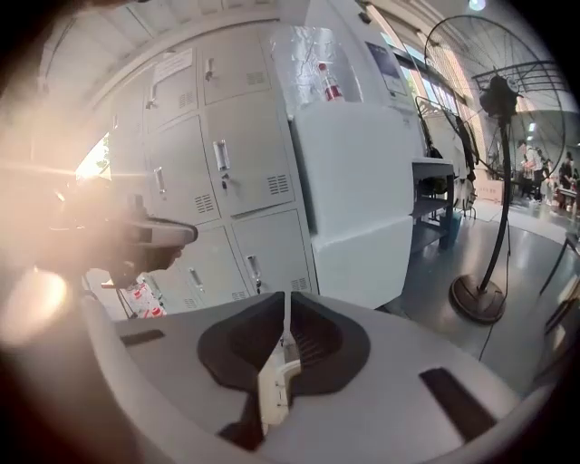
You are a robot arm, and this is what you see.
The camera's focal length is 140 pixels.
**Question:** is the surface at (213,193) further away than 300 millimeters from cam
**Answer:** yes

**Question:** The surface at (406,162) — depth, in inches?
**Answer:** Around 18.9 inches.

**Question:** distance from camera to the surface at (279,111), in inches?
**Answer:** Its depth is about 16.6 inches.

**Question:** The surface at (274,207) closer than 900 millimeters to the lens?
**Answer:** yes

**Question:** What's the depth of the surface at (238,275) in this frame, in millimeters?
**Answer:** 574 millimeters, roughly.

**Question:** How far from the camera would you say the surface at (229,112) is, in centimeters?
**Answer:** Roughly 39.6 centimeters.

